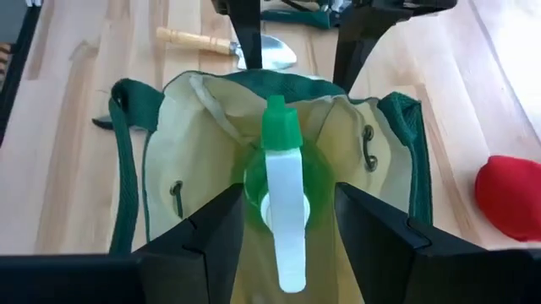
How far up or down in the gripper frame must the TCP shift to be aligned with the silver blade at 279,56? For the arm to point straight at the silver blade at 279,56, its up/down shift in the gripper's own frame is 47 mm up.
